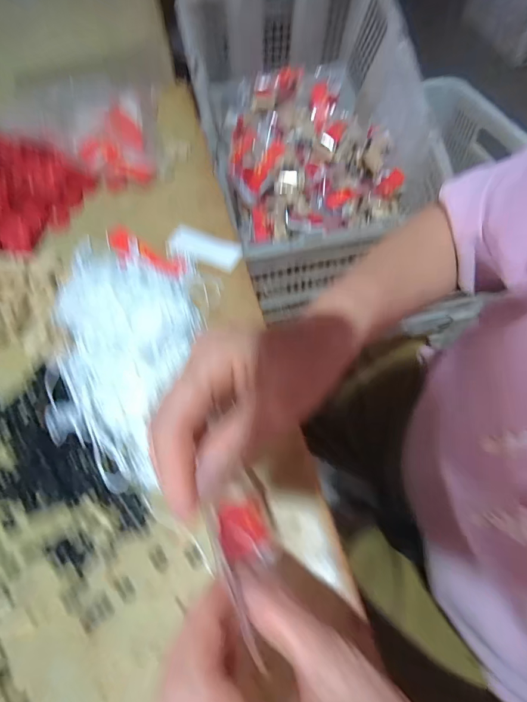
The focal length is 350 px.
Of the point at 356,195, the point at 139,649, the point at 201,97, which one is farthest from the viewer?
the point at 356,195

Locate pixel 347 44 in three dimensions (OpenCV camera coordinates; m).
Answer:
(0.168, -0.613, 0.694)

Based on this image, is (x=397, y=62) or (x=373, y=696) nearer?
(x=373, y=696)

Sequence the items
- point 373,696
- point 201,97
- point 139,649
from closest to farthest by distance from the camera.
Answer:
point 373,696, point 139,649, point 201,97

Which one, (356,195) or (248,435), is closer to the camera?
(248,435)

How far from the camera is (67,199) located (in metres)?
0.462

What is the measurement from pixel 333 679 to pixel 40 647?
21.7 cm

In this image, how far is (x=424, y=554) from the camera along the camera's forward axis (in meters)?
0.331

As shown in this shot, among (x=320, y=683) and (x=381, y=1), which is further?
(x=381, y=1)

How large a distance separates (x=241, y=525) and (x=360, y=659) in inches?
3.16

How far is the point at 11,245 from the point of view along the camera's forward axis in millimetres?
410

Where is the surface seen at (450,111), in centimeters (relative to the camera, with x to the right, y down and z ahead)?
(37.9, -48.3, 70.0)

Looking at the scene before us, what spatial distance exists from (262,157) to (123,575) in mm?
618

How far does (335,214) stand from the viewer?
2.048 ft

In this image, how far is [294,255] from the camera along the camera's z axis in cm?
54.5

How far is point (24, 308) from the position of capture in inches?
14.86

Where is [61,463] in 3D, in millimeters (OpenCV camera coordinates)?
(-168, 94, 288)

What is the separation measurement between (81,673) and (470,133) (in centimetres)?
101.9

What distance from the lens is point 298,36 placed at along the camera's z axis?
671 mm

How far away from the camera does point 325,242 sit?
539mm

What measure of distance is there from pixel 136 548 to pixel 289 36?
2.848ft

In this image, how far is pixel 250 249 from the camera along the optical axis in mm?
531

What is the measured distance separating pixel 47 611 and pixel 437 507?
31.8cm
